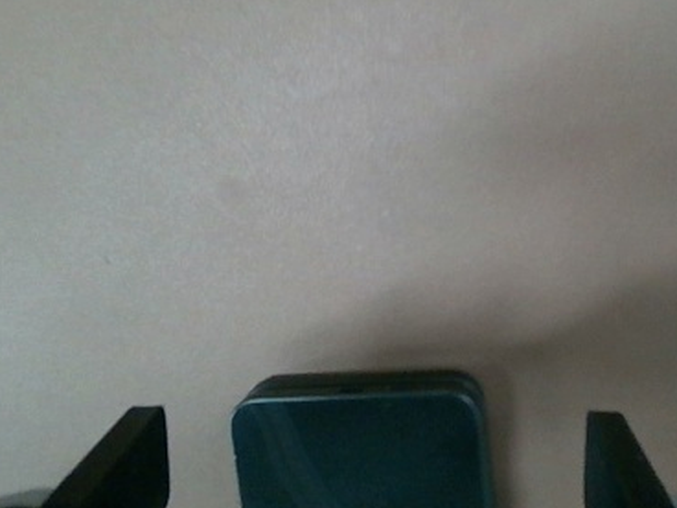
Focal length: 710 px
end effector tip to the phone distance = 2 in
